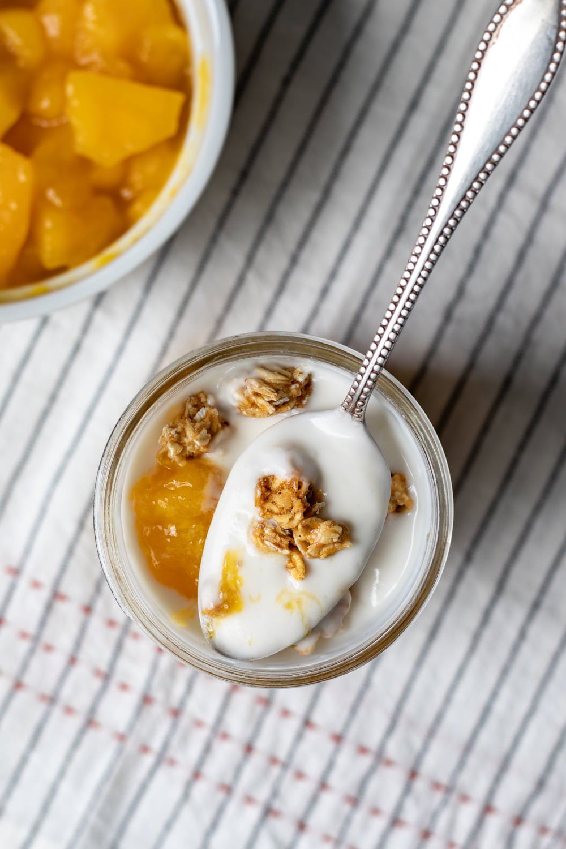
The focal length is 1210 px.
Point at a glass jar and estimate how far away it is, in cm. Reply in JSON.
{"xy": [130, 570], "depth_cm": 26.3}
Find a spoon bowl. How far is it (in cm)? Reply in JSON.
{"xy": [266, 574], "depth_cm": 24.8}
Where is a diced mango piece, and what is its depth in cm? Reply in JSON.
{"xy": [119, 115], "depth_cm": 25.9}
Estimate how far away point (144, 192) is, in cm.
26.9
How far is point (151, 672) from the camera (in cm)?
29.3
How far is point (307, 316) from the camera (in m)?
0.286
